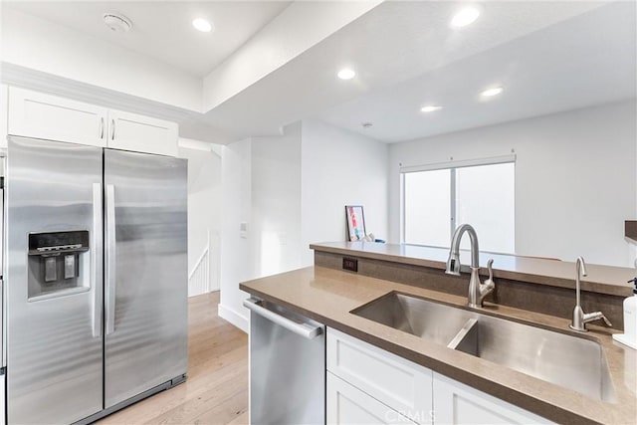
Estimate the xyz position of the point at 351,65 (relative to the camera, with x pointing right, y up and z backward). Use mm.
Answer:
(201, 888, -1646)

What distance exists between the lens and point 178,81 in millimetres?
2316

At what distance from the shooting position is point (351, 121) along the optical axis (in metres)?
3.61

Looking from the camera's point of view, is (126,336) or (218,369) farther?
(218,369)

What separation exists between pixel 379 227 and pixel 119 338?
3.70m

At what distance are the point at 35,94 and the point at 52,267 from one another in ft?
3.31

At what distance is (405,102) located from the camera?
118 inches

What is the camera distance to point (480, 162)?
3.95m

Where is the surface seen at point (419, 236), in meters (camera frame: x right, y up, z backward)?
(1.72, -0.41, -4.66)

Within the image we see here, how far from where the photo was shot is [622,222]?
9.84ft

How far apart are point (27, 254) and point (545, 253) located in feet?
16.3

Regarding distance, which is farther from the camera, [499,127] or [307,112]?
[499,127]

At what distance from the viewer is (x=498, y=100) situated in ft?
9.66

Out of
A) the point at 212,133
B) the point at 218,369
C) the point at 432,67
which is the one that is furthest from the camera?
the point at 212,133

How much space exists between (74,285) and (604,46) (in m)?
3.92

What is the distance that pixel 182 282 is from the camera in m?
2.15

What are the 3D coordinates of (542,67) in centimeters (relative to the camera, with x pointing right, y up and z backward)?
(184, 119, -224)

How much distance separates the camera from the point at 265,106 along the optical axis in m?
2.26

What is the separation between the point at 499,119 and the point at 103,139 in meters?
4.29

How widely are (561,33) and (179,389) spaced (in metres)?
3.71

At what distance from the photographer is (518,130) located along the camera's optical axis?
365 centimetres

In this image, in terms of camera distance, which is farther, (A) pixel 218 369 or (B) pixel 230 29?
(A) pixel 218 369

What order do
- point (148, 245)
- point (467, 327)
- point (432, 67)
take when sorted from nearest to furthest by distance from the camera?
1. point (467, 327)
2. point (432, 67)
3. point (148, 245)
